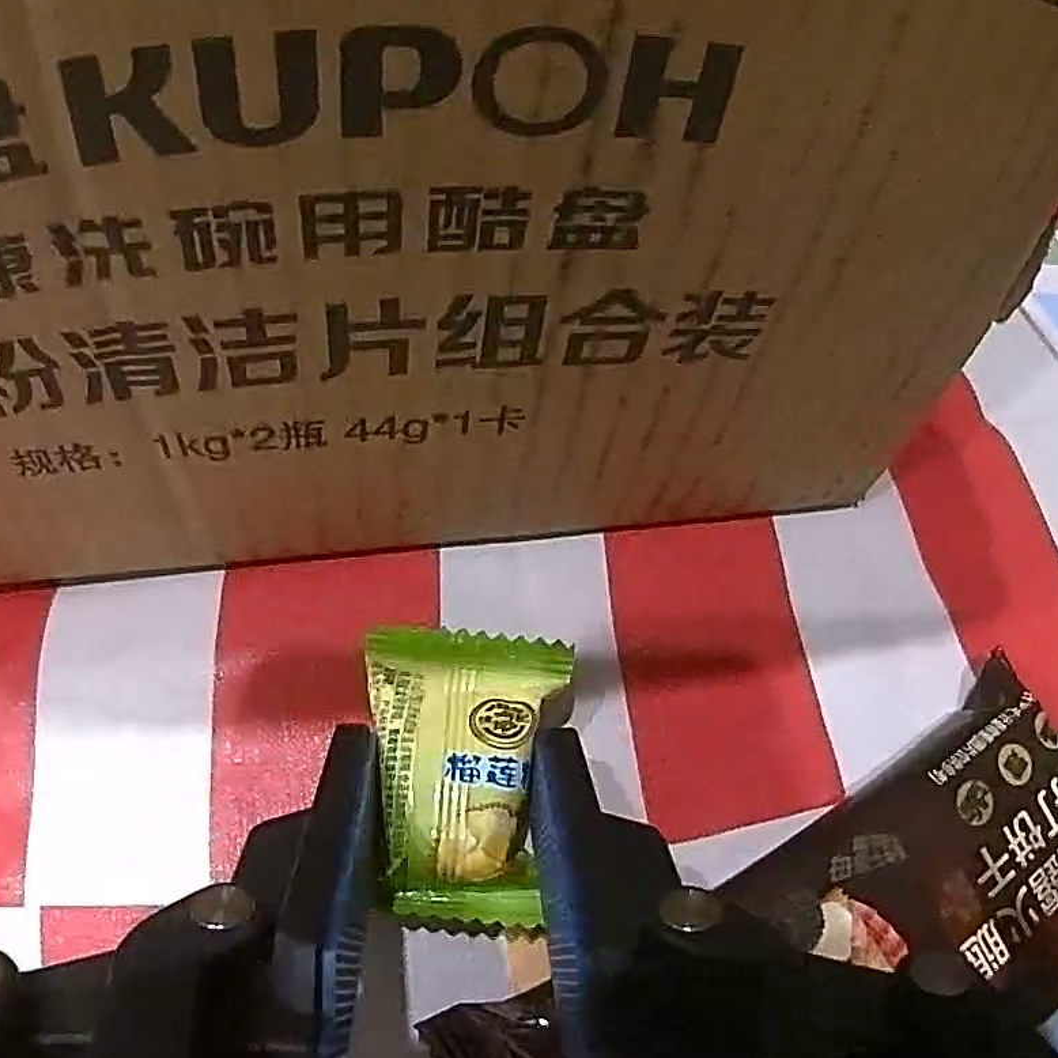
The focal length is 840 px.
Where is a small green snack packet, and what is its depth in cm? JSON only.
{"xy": [460, 699], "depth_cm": 12.0}
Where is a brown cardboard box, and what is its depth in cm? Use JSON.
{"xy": [6, 98], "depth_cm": 6.2}
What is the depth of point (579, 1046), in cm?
7.0
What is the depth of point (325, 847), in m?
0.09
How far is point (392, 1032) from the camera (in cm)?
10.7
